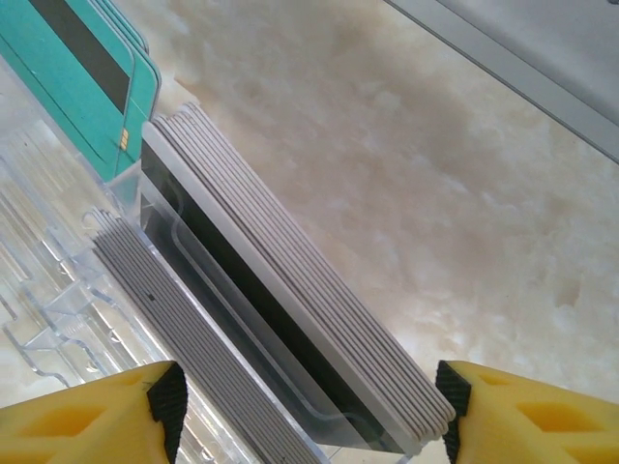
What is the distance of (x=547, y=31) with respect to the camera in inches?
8.48

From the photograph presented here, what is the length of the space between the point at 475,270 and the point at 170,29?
0.210m

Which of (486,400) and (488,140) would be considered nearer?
(486,400)

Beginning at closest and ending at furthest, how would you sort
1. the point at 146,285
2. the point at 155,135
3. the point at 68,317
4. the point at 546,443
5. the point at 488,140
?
the point at 546,443
the point at 155,135
the point at 146,285
the point at 68,317
the point at 488,140

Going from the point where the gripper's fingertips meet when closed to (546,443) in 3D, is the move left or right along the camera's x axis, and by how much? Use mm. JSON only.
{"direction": "right", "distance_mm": 35}

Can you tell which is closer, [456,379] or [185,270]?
[456,379]

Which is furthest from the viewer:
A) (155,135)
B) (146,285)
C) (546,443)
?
(146,285)

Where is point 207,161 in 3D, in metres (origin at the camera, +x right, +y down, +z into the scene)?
(-0.022, -0.016, 0.083)

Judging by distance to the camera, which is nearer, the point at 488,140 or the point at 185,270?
the point at 185,270

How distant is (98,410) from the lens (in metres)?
0.070

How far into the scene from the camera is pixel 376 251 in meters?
0.198

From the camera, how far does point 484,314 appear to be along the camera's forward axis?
0.648 feet

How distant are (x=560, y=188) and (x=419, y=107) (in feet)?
0.301

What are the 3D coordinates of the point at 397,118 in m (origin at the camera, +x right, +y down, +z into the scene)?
(0.049, -0.065, 0.211)

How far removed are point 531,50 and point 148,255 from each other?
0.240m

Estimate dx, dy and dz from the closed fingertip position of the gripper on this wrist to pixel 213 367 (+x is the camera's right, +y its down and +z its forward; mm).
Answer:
(-27, 0, 9)

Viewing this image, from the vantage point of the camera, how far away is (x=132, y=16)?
0.678 ft

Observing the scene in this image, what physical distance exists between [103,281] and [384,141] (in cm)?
16.1

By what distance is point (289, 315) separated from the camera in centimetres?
8.4

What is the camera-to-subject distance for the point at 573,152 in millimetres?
217

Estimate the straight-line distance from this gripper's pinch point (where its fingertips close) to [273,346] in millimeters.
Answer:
13

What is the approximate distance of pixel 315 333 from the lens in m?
0.080

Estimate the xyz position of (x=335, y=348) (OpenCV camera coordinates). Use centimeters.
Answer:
(0.5, 2.3, 7.8)

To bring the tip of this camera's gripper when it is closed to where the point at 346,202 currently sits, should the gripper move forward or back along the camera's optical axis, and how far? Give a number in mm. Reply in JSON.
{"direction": "forward", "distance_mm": 107}

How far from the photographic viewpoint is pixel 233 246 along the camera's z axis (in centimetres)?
8.4

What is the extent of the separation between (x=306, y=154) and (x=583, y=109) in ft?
0.546

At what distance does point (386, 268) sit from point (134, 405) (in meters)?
0.147
